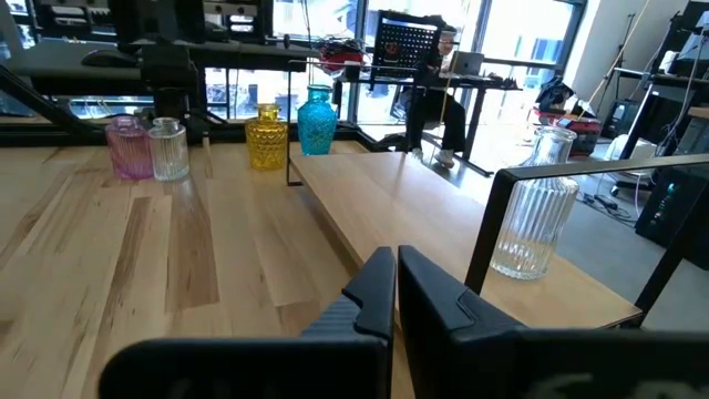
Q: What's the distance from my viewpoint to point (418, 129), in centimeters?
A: 308.6 centimeters.
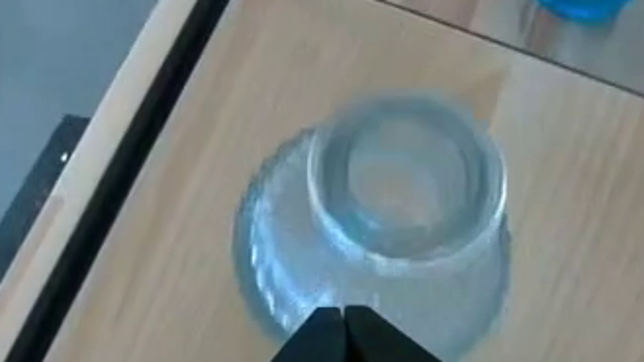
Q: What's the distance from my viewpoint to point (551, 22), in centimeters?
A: 30.7 centimeters.
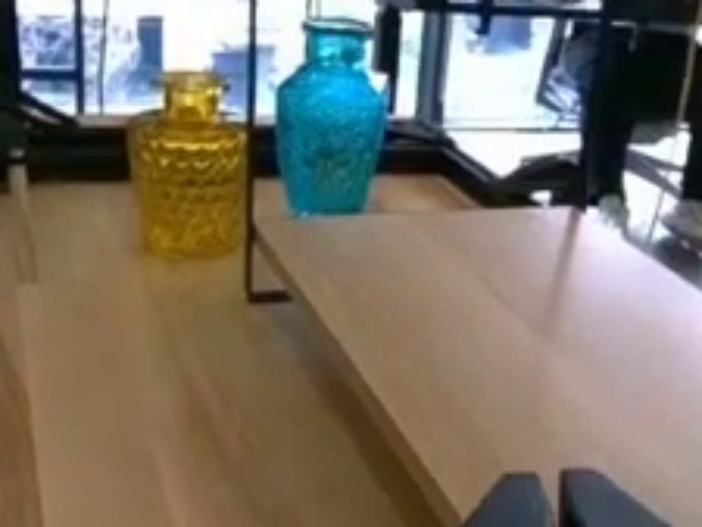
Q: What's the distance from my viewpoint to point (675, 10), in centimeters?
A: 271.8 centimeters.
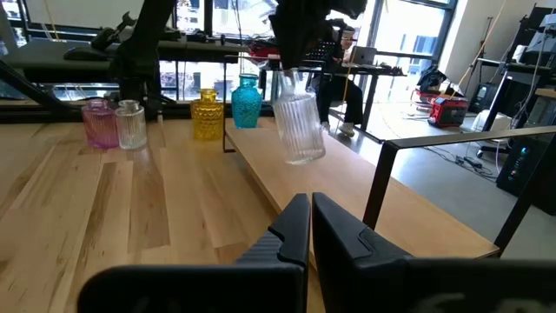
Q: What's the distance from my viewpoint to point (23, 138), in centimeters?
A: 51.8 centimeters.
